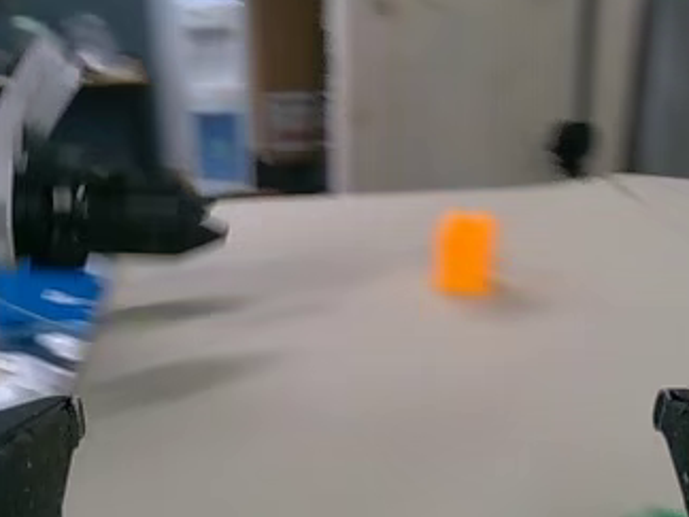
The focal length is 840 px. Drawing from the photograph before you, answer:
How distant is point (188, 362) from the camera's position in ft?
1.35

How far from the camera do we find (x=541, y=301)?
489mm

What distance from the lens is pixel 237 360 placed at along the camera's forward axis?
414mm

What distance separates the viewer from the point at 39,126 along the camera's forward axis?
436mm

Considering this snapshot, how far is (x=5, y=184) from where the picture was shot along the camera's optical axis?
1.362 feet

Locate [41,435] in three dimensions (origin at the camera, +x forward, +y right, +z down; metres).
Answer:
(0.088, -0.033, 0.019)

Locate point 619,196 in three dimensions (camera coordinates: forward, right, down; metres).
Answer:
(0.713, 0.230, -0.051)

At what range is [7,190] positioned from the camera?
0.41 metres

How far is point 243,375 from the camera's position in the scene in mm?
399

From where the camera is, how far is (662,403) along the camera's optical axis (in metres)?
0.11

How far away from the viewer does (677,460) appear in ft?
0.33
